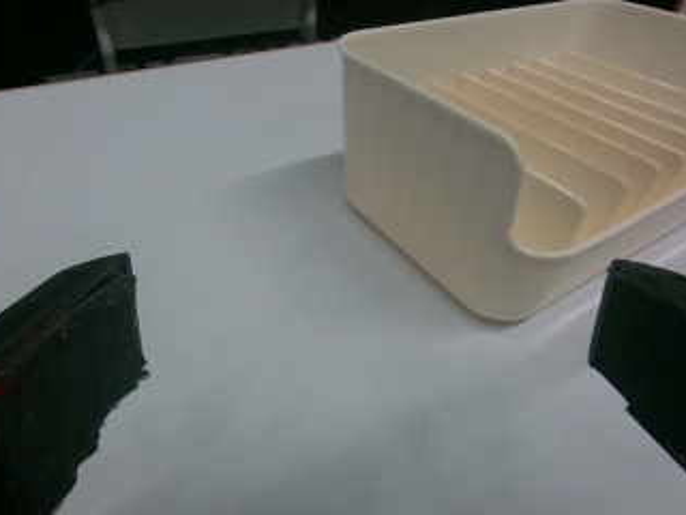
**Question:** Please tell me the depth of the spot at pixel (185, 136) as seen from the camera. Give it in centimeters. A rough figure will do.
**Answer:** 33 cm.

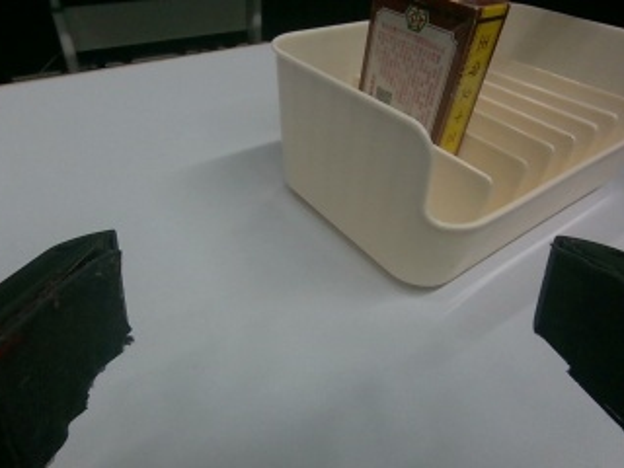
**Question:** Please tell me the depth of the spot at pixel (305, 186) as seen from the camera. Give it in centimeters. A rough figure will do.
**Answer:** 25 cm.

